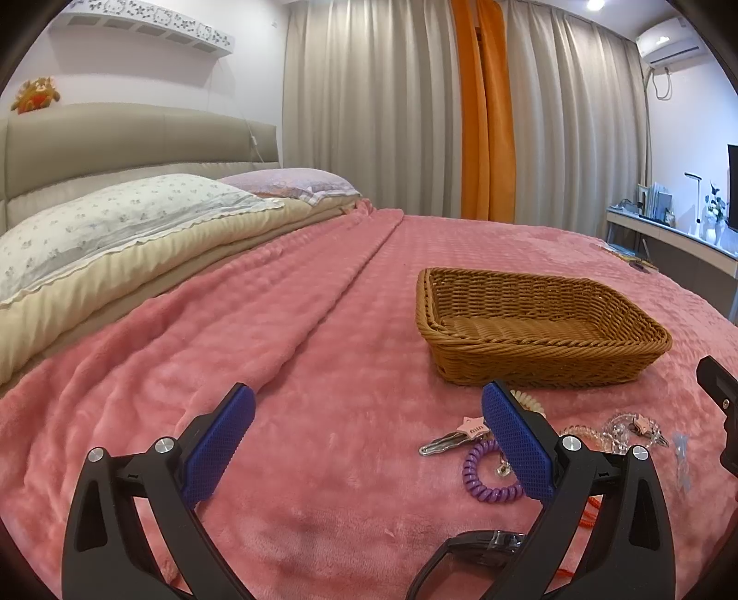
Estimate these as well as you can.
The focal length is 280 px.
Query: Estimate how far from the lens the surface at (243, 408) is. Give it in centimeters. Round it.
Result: It's about 10 cm away.
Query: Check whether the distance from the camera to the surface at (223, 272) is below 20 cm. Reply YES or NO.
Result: NO
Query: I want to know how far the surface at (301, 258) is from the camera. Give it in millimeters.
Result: About 561 mm.
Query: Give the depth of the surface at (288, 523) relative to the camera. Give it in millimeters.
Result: I'd estimate 121 mm.
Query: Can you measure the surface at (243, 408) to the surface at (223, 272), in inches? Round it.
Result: roughly 14 in
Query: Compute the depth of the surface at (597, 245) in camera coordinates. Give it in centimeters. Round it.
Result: Depth: 95 cm.
